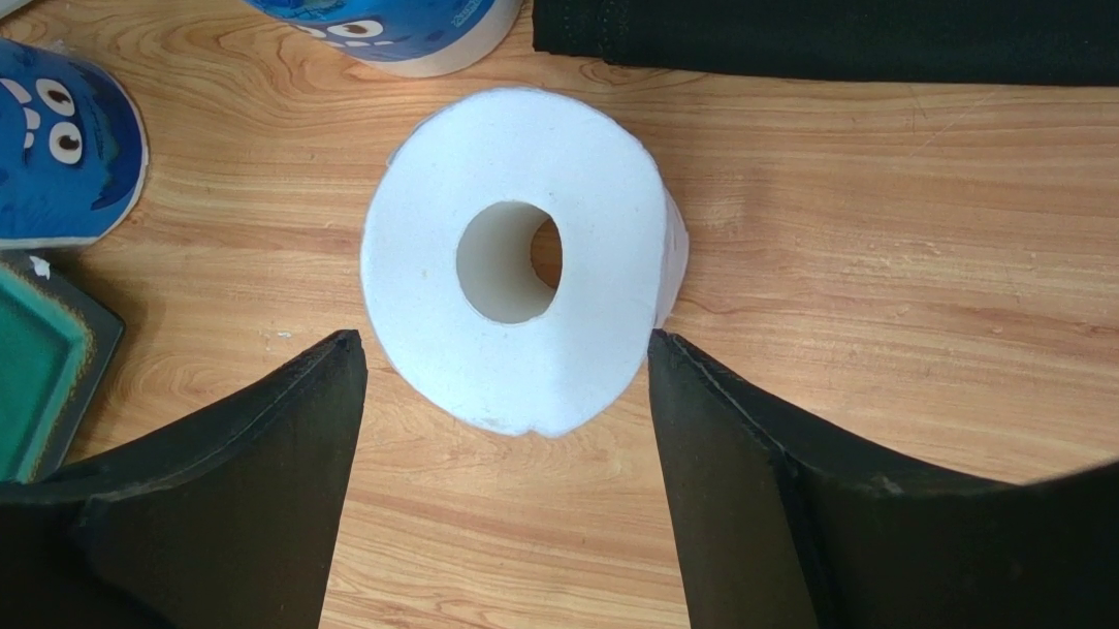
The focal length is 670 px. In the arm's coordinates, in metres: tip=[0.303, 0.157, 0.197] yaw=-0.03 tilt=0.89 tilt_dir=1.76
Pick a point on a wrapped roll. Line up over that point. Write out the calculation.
Wrapped roll: at (24, 148)
Where the gripper would land: (559, 318)
Offset right in the picture ≈ -0.268 m
Offset up in the picture ≈ 0.073 m
Picture right, in the arm's axes = (cos(yaw), sin(yaw)) = (cos(-0.03), sin(-0.03)) = (1.000, -0.030)
Picture up, in the arm's axes = (-sin(yaw), cos(yaw)) = (0.030, 1.000)
Move = offset right × picture right + offset up × picture up = -0.268 × (1.000, -0.030) + 0.073 × (0.030, 1.000) = (-0.266, 0.081) m
Target = tip + move = (0.303, 0.157) + (-0.266, 0.081) = (0.037, 0.238) m
Length of the move = √((-0.266)² + 0.081²) = 0.278 m
Already lined up (within 0.02 m)? 0.278 ≥ 0.02, so no
